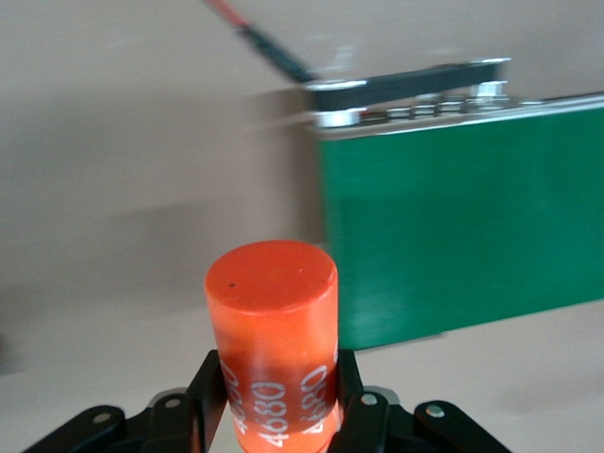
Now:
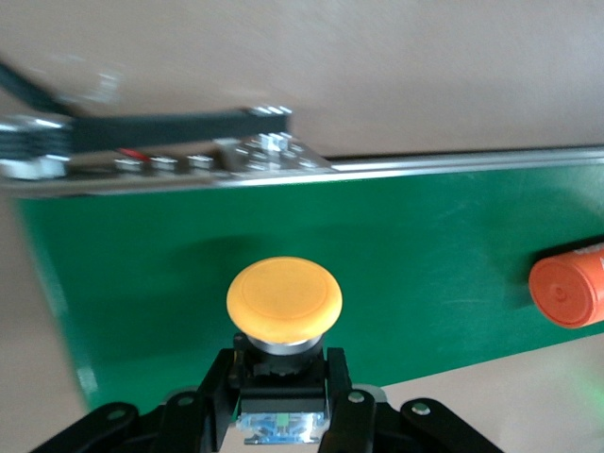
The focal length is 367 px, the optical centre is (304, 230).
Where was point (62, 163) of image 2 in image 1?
[359, 113]
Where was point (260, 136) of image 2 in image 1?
[481, 84]
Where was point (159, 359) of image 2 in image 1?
[398, 272]
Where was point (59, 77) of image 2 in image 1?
[311, 53]
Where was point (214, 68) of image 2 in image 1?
[424, 32]
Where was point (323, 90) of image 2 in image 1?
[509, 42]
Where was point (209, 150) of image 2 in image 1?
[437, 99]
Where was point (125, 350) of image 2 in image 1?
[376, 264]
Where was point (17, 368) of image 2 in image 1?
hidden
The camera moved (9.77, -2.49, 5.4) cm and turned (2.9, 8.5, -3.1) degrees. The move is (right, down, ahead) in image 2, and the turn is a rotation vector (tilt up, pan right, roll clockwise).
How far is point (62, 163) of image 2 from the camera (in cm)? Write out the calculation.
In image 1: (359, 113)
Lens distortion: small
Corrected for the turn = (359, 113) rotated by (-2.9, -8.5, 3.1) degrees = (309, 136)
Parallax in x = 309 - 62 = 247 px
Pixels from centre = 309 - 304 = 5 px
Depth = (focal length × move right - pixels from centre × move ahead) / parallax = (367 × 9.77 - 5 × 5.4) / 247 = (3585.59 - 27) / 247 = 3558.59 / 247 = 14.4 cm
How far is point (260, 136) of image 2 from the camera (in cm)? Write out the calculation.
In image 1: (481, 84)
Lens distortion: small
Corrected for the turn = (481, 84) rotated by (-2.9, -8.5, 3.1) degrees = (422, 120)
Parallax in x = 422 - 260 = 162 px
Pixels from centre = 422 - 304 = 118 px
Depth = (focal length × move right - pixels from centre × move ahead) / parallax = (367 × 9.77 - 118 × 5.4) / 162 = (3585.59 - 637.2) / 162 = 2948.39 / 162 = 18.2 cm
